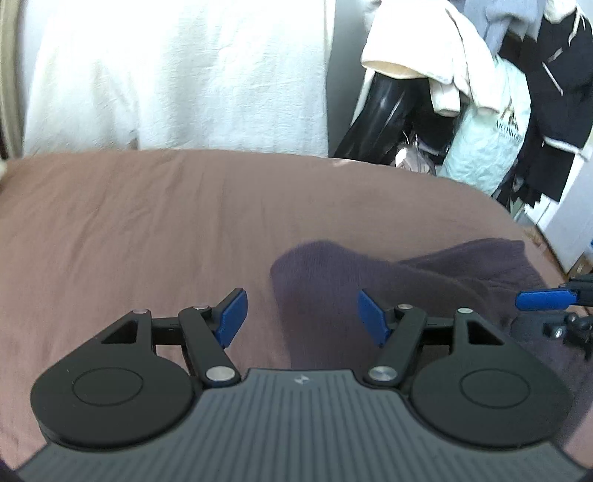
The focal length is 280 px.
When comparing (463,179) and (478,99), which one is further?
(463,179)

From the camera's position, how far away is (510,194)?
1.433 m

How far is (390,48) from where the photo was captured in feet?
1.907

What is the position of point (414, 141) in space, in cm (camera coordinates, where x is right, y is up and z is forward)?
(44.3, 36.4, 95.7)

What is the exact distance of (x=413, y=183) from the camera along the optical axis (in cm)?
52.6

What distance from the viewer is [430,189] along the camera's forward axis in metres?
0.527

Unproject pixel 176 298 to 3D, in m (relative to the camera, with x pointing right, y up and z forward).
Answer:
(-0.109, -0.055, 0.222)

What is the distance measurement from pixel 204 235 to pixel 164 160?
191 mm

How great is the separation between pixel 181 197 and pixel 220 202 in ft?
0.175

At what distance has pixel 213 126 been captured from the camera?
1.987 ft

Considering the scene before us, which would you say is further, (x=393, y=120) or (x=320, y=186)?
(x=393, y=120)

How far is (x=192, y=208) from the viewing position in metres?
0.315

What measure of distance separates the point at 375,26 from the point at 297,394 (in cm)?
85.4

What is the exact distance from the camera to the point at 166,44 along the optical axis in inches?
17.83

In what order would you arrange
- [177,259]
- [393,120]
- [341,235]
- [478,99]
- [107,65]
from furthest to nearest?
1. [393,120]
2. [478,99]
3. [107,65]
4. [341,235]
5. [177,259]

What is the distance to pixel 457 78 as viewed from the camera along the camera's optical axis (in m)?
0.616

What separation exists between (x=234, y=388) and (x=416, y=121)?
1043 mm

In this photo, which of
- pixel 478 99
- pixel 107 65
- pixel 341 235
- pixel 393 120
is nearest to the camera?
pixel 341 235

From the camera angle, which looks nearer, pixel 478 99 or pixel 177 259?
pixel 177 259

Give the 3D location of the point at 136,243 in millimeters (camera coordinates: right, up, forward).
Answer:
(-174, -8, 255)

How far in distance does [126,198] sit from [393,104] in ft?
2.562

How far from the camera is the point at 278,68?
58.3 centimetres

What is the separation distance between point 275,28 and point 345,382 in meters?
0.714
